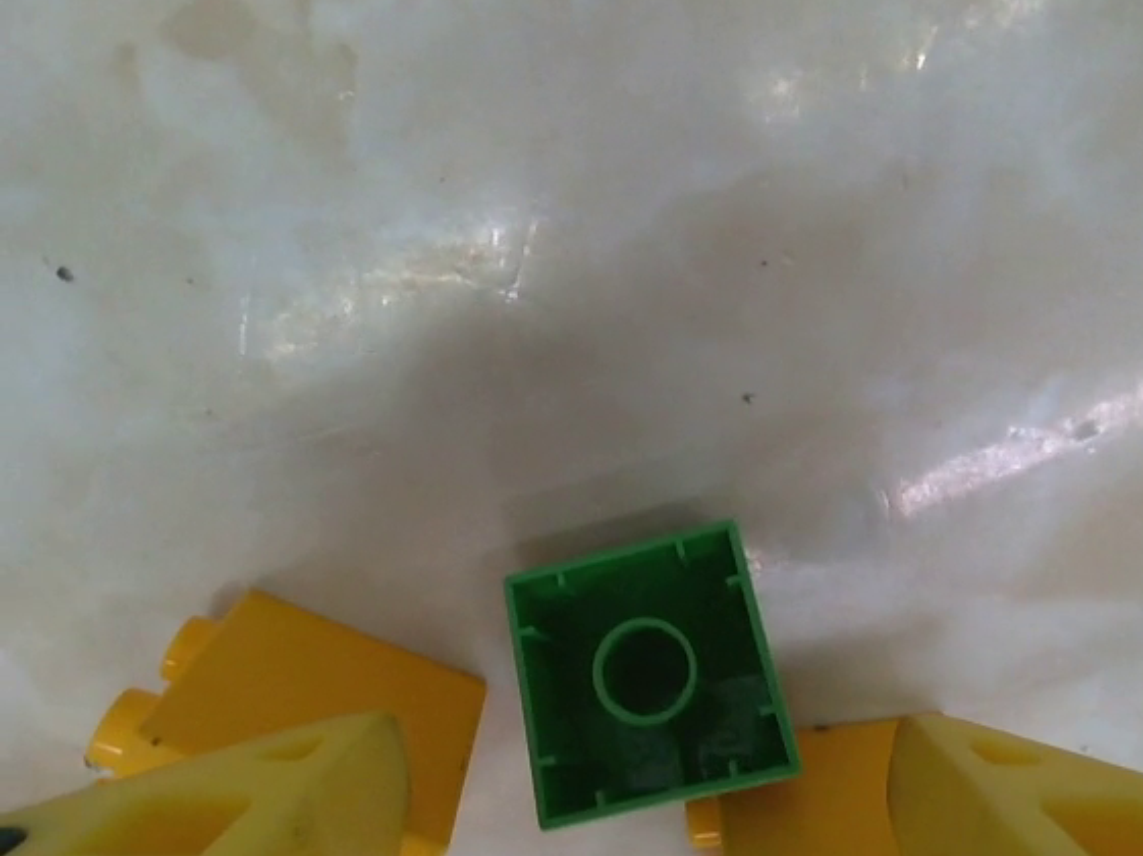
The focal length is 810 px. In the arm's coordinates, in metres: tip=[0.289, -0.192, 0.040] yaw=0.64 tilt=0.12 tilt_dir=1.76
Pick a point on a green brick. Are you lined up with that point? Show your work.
Green brick: at (648, 687)
Spot straight below the gripper: (638, 665)
Gap right in the picture ≈ 0.001 m
Gap up in the picture ≈ -0.003 m
Picture right, in the arm's axes = (cos(yaw), sin(yaw)) = (cos(0.64), sin(0.64)) = (0.802, 0.597)
Picture up, in the arm's axes = (-sin(yaw), cos(yaw)) = (-0.597, 0.802)
Move = gap right × picture right + gap up × picture up = 0.001 × (0.802, 0.597) + (-0.003) × (-0.597, 0.802) = (0.003, -0.002) m
Target = tip + move = (0.289, -0.192) + (0.003, -0.002) = (0.292, -0.194) m
Distance to move = √(0.003² + (-0.002)²) = 0.004 m
Lined up (within 0.02 m)? 0.004 < 0.02, so yes
